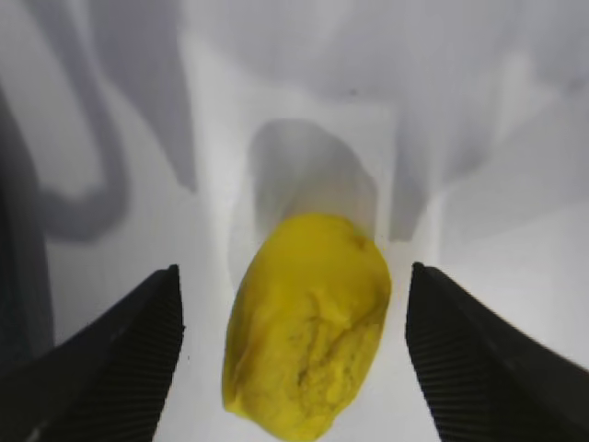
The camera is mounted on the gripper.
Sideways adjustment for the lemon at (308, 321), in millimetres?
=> right by 4 millimeters
